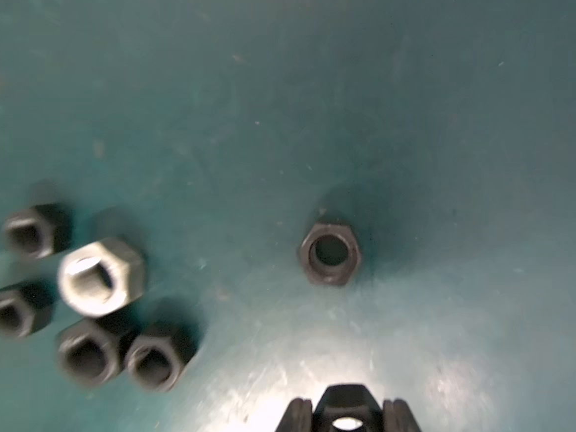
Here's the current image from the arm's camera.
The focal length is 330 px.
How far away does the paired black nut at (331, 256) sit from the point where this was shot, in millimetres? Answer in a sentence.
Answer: The paired black nut at (331, 256) is at a depth of 124 millimetres.
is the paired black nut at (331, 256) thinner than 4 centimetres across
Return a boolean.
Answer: True
